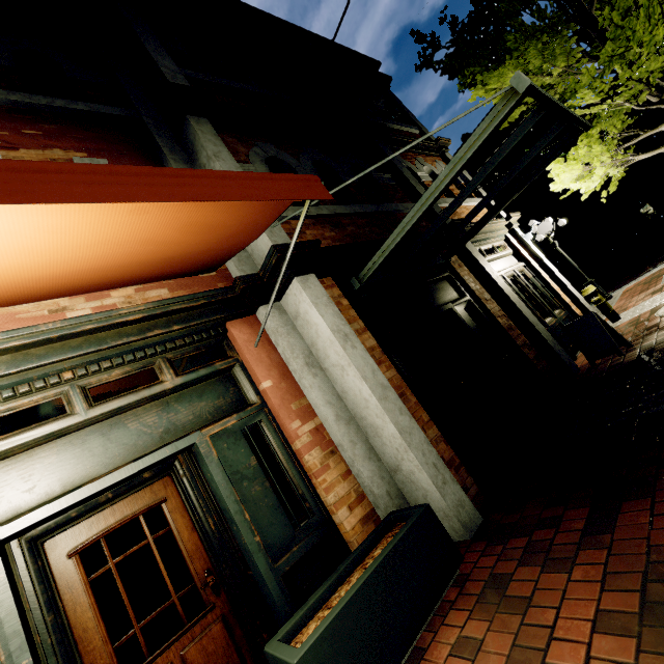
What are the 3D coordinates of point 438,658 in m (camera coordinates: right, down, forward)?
(0.65, 1.98, 2.02)

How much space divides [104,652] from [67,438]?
1.93 m

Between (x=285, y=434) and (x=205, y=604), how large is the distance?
1.86 m

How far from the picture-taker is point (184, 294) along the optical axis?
367cm

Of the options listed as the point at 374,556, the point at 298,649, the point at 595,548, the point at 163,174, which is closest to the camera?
the point at 163,174

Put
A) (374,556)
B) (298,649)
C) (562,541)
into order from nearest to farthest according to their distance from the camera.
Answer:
(298,649)
(562,541)
(374,556)

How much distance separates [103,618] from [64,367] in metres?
2.31

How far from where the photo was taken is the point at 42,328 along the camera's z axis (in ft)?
8.69

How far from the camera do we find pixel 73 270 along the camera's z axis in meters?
2.45

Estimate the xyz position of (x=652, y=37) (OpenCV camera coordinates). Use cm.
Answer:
(479, -441, 497)

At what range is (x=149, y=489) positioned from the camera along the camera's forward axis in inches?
143

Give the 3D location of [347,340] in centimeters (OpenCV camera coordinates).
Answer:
(16, 10, 361)

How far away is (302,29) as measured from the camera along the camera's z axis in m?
7.97

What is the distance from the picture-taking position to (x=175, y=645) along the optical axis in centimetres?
310

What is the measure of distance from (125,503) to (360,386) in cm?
275

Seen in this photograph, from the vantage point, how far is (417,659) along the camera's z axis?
2125mm

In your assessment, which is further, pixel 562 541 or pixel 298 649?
pixel 562 541

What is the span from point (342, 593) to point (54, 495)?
224 cm

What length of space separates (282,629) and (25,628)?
1601mm

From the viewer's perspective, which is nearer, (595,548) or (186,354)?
(595,548)

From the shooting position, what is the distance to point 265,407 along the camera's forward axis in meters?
3.55

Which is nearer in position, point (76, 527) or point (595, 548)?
point (595, 548)

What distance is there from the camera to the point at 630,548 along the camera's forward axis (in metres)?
1.90
